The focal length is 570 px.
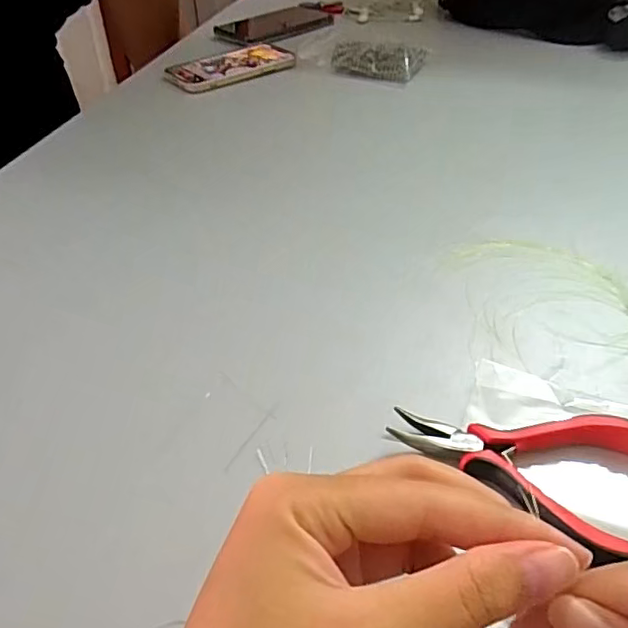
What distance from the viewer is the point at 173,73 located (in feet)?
2.083

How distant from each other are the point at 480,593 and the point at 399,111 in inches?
22.20

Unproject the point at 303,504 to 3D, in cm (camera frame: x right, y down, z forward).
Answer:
(-0.3, 5.0, 14.9)

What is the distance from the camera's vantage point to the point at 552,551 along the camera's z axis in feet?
0.473

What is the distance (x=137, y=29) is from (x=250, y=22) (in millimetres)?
152

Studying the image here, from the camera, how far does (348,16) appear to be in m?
0.824

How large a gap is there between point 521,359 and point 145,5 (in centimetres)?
68.0

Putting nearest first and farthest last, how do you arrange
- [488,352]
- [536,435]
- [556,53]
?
[536,435], [488,352], [556,53]

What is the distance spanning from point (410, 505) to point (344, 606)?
32mm

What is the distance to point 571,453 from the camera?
0.268m

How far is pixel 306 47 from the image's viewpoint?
2.283 feet

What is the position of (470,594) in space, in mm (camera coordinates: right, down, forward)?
(37, 66, 136)

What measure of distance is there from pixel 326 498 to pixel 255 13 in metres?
0.834

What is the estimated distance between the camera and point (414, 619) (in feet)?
0.427

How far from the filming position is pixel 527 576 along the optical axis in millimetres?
141

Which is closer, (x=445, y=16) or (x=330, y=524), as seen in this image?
(x=330, y=524)

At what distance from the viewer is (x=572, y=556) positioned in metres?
0.144

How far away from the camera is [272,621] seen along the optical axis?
13.2cm

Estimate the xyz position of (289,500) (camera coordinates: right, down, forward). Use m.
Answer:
(-0.006, 0.049, 0.149)

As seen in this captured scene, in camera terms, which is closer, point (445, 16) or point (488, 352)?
point (488, 352)

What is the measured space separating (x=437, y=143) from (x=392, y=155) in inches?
1.96

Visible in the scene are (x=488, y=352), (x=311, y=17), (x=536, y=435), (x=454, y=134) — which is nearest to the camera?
(x=536, y=435)
